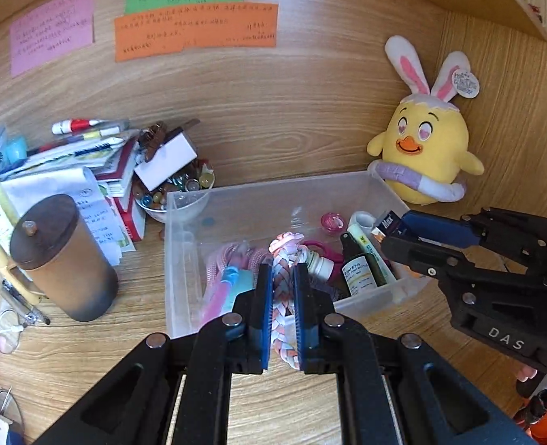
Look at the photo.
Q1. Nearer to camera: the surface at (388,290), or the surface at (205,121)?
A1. The surface at (388,290), I think.

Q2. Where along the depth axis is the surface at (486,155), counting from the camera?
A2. Roughly 0.286 meters from the viewpoint.

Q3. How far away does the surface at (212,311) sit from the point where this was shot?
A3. 0.165 meters.

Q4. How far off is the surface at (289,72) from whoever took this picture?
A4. About 0.297 meters.

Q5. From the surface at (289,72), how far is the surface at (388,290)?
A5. Looks like 0.295 meters.

